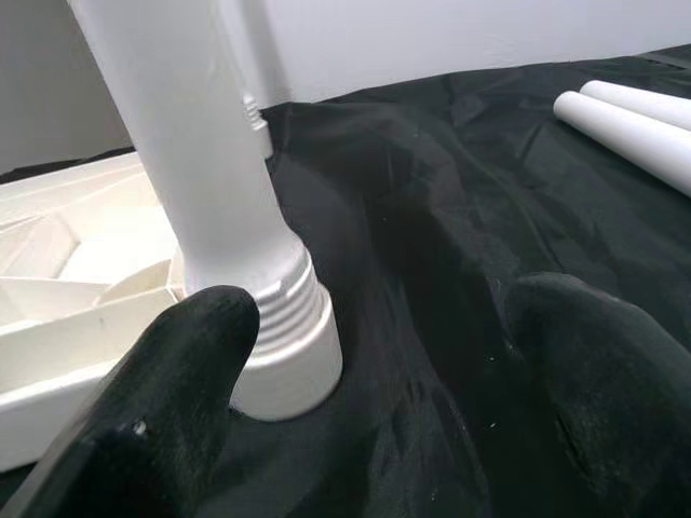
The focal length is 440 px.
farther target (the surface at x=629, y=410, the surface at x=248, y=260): the surface at x=248, y=260
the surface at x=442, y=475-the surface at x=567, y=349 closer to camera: the surface at x=567, y=349
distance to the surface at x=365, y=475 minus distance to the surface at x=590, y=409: 3.3in
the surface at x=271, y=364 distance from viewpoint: 6.2in
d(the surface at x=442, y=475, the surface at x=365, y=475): 1.1in
